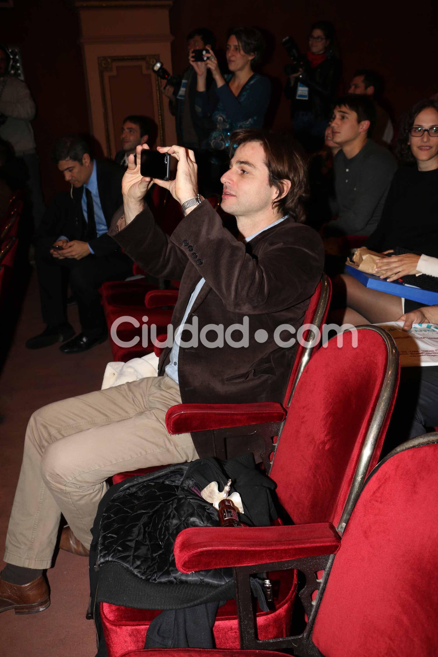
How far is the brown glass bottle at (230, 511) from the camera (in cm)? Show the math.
Edges: (224, 499), (235, 527)
Real size ≈ 6.4 cm
Size in pixels = √((235 − 224)² + (527 − 499)²) = 30 px
Focal length ≈ 480 px
Distance from the camera = focal length × real size / size in pixels = 480 × 6.4 / 30 = 102.4 cm
